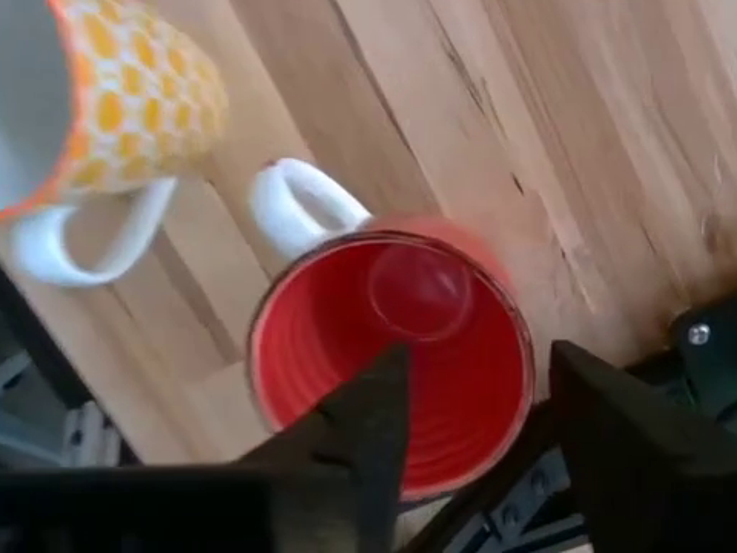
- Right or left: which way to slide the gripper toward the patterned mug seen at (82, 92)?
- Left
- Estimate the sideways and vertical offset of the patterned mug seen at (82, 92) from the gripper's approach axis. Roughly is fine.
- 11 centimeters to the left, then 6 centimeters up
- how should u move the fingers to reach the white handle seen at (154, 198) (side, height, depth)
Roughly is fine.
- 14 centimeters to the left, 1 centimeter up, 13 centimeters forward
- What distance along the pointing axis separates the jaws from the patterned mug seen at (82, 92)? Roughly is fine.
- 5 centimeters
